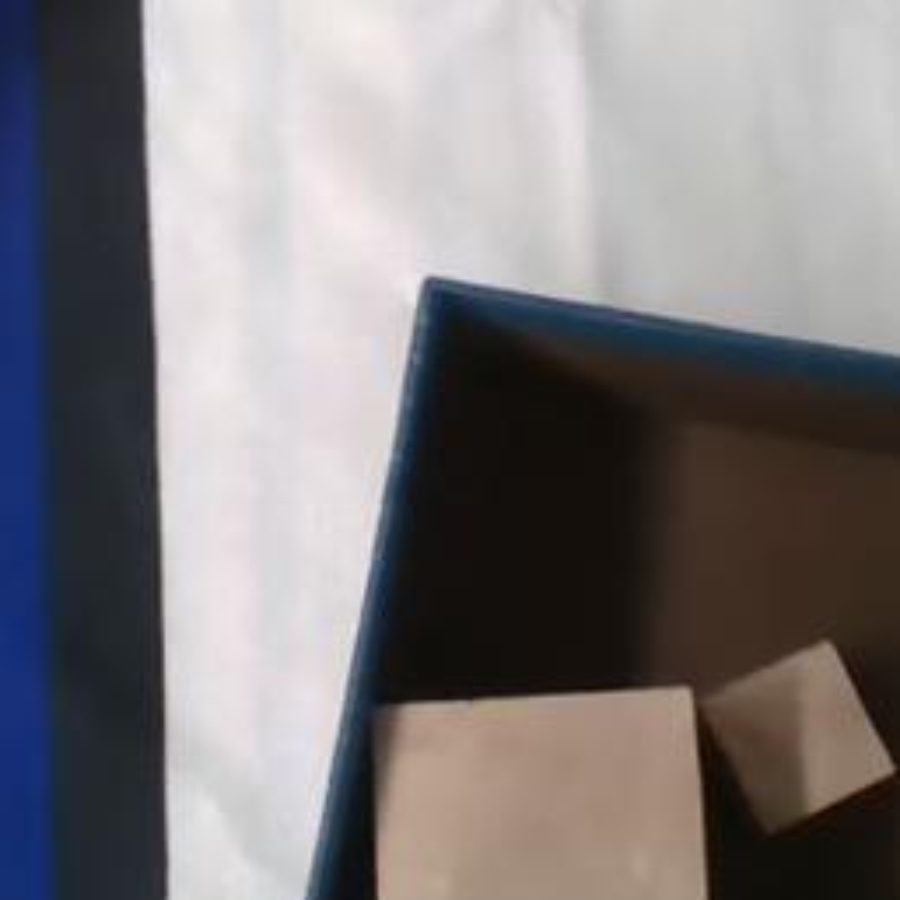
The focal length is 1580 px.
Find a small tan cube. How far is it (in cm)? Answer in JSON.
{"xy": [789, 719], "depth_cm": 32.1}
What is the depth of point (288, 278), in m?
0.362
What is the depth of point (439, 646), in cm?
34.9
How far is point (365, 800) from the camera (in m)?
0.289
